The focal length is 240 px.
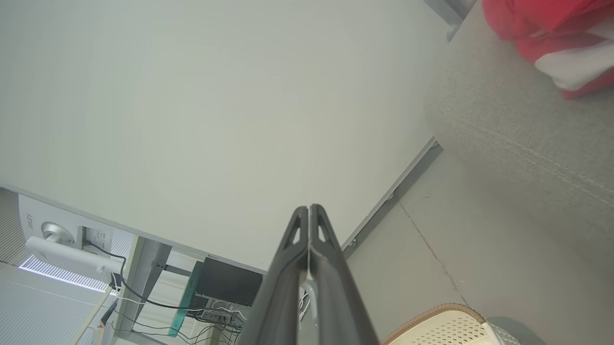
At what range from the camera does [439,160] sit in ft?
2.48

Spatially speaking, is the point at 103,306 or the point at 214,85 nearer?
the point at 214,85

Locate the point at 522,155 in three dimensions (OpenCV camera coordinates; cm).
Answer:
(19.9, -3.5, 21.1)

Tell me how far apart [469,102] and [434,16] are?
43.7 centimetres

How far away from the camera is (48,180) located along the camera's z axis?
0.66 meters

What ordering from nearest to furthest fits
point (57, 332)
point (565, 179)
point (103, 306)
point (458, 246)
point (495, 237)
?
point (565, 179), point (495, 237), point (458, 246), point (57, 332), point (103, 306)

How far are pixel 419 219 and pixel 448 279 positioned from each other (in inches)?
7.99

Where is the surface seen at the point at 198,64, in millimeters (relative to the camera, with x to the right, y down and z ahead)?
(-263, -311, 559)

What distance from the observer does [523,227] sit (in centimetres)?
47.4

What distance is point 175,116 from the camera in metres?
0.61

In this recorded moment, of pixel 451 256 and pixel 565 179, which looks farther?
pixel 451 256

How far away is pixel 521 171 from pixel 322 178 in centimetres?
55.5

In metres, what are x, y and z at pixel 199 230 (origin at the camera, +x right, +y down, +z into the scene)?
(-0.374, 0.132, 0.810)

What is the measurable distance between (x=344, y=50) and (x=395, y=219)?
21.97 inches

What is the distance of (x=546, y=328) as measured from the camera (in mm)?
379

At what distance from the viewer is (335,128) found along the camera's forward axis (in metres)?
0.67

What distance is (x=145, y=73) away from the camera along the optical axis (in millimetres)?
554

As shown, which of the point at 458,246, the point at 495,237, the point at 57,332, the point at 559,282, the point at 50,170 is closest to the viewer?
the point at 559,282

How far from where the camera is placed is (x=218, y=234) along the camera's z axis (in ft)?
2.71

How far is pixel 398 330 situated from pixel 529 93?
17.53 inches

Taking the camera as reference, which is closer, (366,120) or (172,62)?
(172,62)

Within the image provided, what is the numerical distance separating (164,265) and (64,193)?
3.927ft

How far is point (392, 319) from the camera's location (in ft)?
2.19
